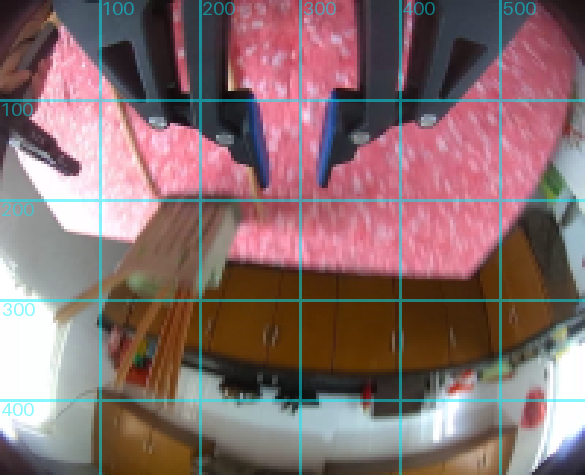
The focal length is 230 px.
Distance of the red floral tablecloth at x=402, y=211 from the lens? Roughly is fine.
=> Approximately 27 cm.
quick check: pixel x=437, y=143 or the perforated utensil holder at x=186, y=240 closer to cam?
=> Pixel x=437, y=143 is closer to the camera.
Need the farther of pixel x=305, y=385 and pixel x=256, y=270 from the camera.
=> Pixel x=256, y=270 is further away.
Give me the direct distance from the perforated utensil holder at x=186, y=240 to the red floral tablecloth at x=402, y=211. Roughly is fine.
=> Roughly 27 cm.
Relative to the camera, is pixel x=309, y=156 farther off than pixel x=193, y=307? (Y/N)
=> N
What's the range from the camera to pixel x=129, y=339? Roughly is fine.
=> Roughly 139 cm from the viewpoint.
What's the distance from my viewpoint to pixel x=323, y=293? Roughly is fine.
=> 139 cm.
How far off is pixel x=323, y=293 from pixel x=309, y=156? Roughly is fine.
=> The distance is about 126 cm.
